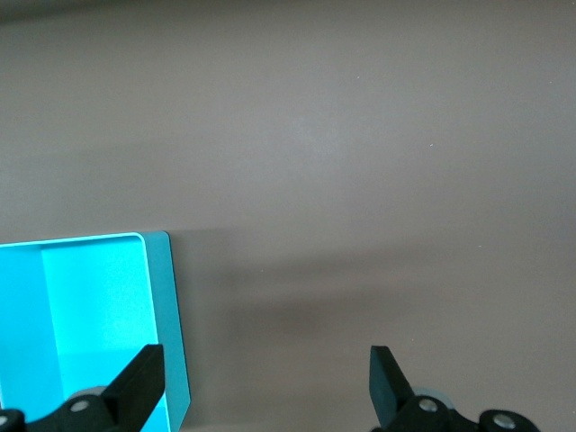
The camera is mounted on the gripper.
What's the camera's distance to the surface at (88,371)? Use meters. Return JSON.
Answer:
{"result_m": 0.585}
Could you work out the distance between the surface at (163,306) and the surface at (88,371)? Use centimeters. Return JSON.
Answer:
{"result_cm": 22.0}
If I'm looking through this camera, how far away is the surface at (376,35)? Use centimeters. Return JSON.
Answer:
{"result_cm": 51.8}
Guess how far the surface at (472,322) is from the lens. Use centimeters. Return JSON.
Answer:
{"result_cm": 55.0}
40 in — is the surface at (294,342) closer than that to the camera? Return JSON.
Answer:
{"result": true}
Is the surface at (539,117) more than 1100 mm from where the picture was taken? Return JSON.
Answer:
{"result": false}
